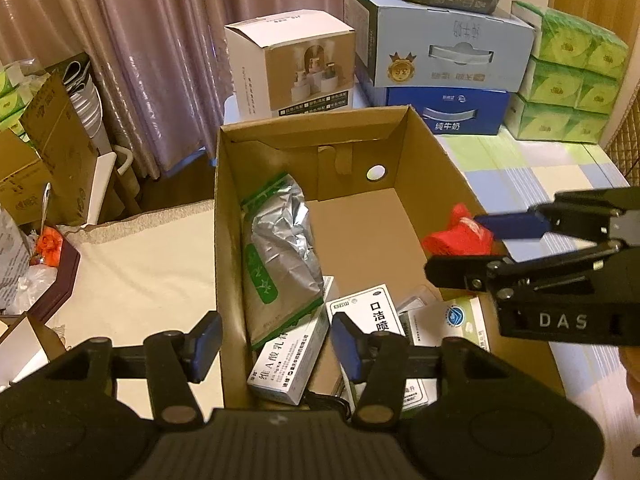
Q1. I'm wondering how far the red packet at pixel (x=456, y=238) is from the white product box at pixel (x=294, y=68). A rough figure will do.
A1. Approximately 299 mm

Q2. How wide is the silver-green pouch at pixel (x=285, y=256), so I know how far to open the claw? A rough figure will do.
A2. Approximately 72 mm

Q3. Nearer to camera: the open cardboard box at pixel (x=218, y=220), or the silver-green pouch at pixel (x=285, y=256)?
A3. The open cardboard box

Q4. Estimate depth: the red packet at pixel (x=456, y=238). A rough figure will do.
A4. Approximately 170 mm

